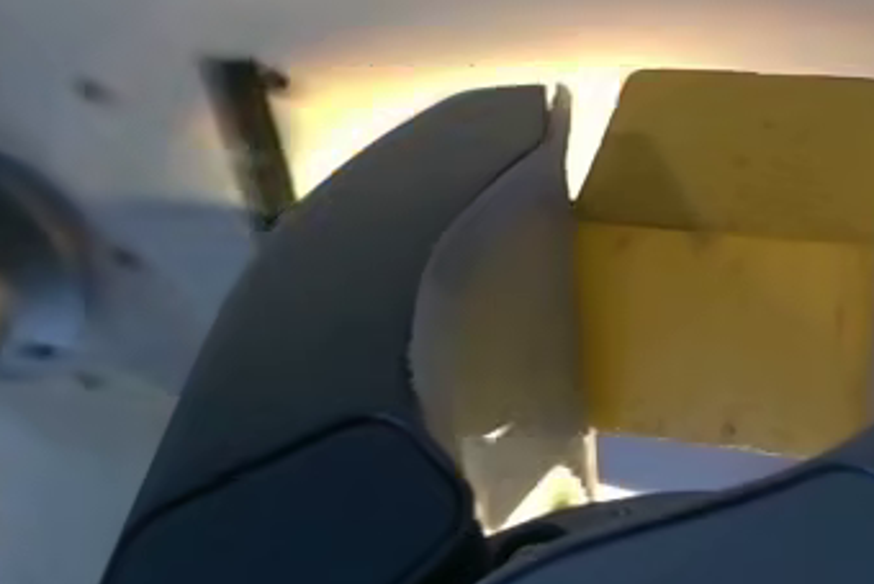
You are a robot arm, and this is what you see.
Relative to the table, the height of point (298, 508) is 22 cm.
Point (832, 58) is 0 cm above the table.
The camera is 26 cm above the table.
